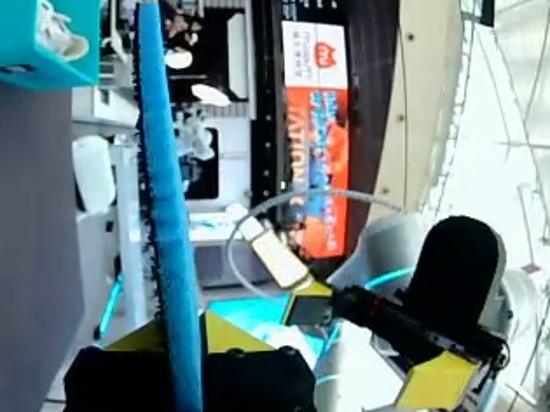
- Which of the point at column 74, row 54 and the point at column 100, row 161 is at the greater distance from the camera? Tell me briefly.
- the point at column 100, row 161
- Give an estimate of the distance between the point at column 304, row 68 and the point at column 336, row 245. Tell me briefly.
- The distance is about 11.1 ft.
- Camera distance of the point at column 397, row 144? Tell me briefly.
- Around 19.3 ft.
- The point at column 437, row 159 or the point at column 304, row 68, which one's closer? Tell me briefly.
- I'd say the point at column 437, row 159.
